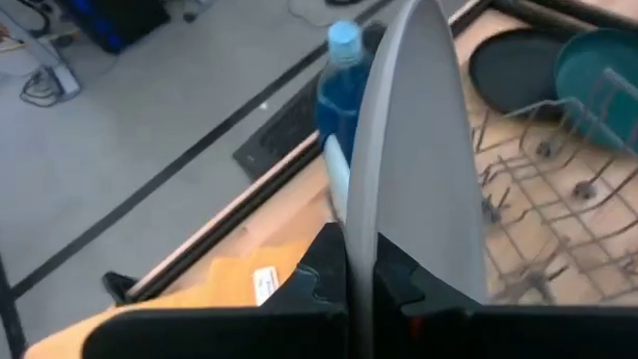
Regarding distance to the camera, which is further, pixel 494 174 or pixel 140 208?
pixel 140 208

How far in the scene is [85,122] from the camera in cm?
187.1

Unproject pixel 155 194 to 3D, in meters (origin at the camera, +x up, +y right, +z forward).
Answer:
(-0.067, -0.757, 1.550)

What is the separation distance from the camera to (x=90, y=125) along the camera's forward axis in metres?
1.855

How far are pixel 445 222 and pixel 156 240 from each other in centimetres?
146.7

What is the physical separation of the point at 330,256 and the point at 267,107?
5.489 ft

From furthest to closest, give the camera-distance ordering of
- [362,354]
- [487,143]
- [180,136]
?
[180,136]
[487,143]
[362,354]

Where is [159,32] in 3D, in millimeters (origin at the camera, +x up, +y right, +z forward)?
(938, -1021, 2151)

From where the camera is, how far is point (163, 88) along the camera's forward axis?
6.206 feet

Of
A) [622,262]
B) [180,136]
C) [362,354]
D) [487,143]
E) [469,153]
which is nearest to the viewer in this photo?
[362,354]

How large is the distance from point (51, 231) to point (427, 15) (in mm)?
1927

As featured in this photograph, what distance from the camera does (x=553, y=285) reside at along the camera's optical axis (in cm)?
42.4

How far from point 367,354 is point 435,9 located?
0.153 metres

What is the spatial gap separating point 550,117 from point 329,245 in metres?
0.584

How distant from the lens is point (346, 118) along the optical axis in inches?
14.41

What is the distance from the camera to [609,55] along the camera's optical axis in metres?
0.519

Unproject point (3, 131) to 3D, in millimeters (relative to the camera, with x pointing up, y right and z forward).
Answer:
(280, -1845, 1952)

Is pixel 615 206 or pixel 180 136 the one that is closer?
pixel 615 206

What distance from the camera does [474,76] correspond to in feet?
1.906

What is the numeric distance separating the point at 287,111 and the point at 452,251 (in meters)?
0.740

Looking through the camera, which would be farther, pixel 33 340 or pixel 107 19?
pixel 107 19

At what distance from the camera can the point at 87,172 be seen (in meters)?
1.690

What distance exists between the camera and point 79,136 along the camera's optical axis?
1.823 meters
